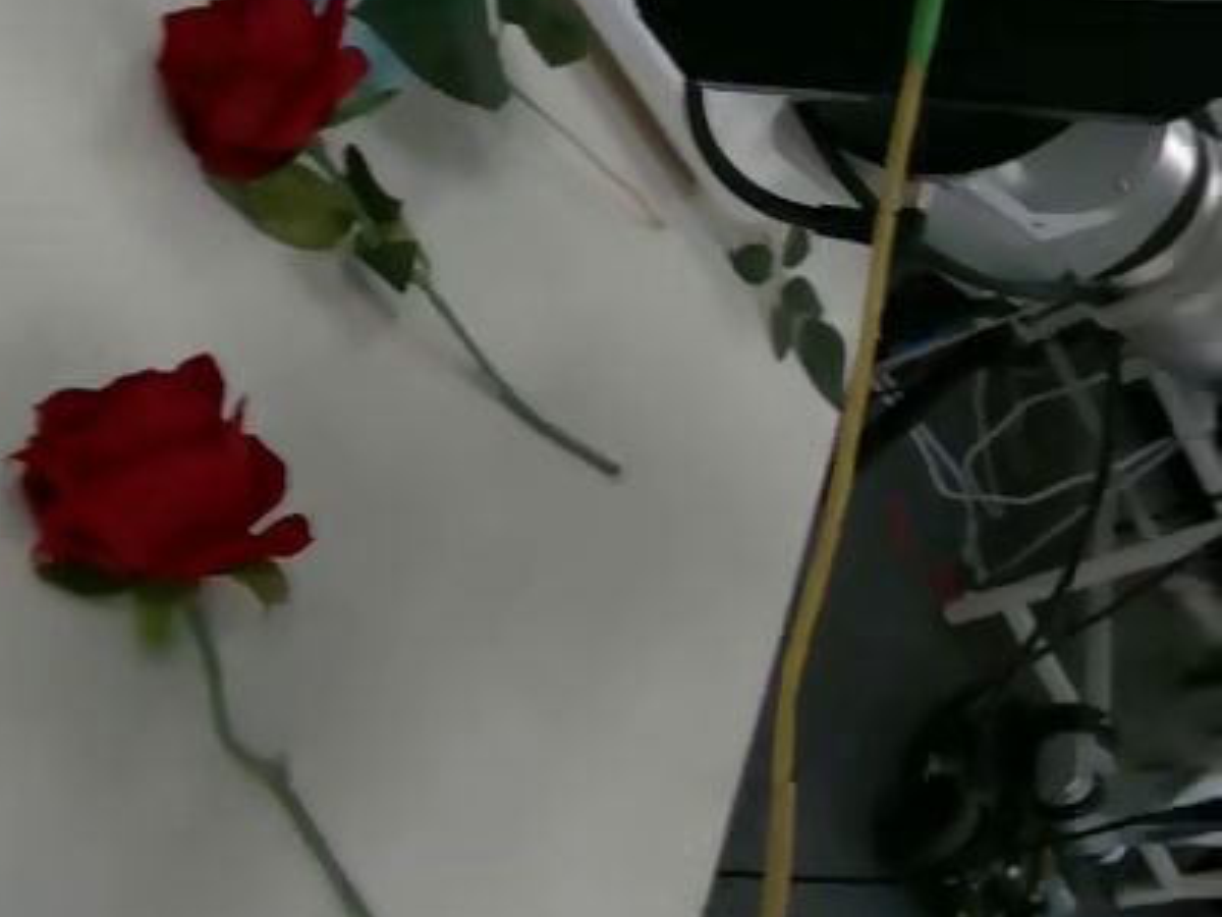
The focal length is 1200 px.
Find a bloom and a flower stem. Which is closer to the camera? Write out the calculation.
Bloom: at (252, 81), depth ~ 44.9 cm
Flower stem: at (276, 777), depth ~ 40.7 cm
Compare the depths: 40.7 < 44.9
Closer to the camera: flower stem
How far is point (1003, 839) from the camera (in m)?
2.334
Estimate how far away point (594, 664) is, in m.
0.565
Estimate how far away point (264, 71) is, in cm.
44.9
